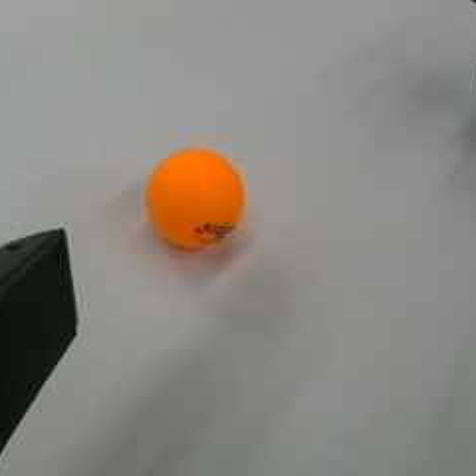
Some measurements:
Question: How wide is the orange ball, so I know how far to open the claw?
(a) 11cm (b) 7cm (c) 4cm
Answer: (c) 4cm

